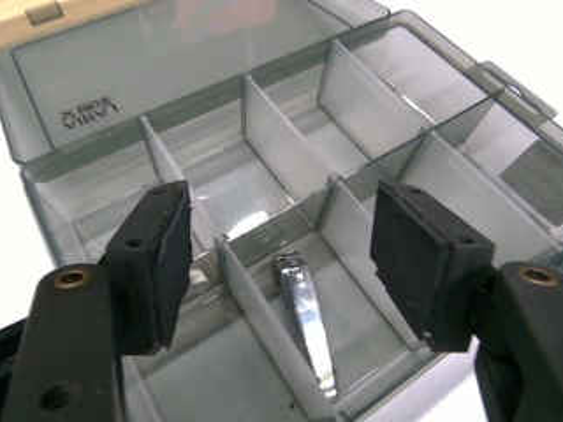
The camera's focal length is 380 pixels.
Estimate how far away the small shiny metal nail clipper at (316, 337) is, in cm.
14.3
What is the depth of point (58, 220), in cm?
14.3
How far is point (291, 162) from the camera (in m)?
0.166
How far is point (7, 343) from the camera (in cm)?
6.1
